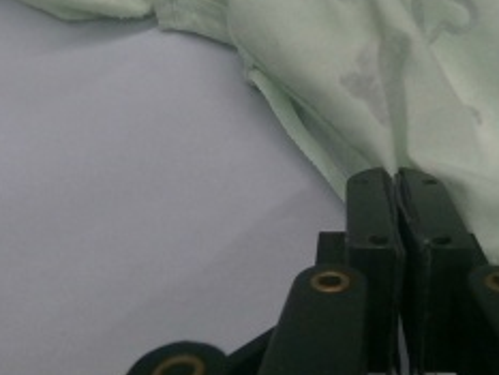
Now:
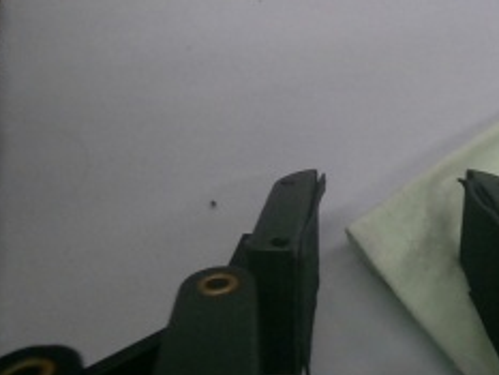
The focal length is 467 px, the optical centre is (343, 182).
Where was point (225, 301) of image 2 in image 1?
on the gripper
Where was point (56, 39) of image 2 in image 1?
out of view
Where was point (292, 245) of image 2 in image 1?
on the gripper
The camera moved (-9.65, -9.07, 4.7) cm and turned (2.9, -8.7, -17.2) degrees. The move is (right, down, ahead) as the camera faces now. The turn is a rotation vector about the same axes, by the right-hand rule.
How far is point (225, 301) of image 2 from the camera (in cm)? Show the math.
Match in image 1: it moves with the camera, so can't triangulate
Depth ≈ 6.4 cm
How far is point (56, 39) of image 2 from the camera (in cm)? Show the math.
Match in image 1: out of view, so can't triangulate
Depth ≈ 14.1 cm
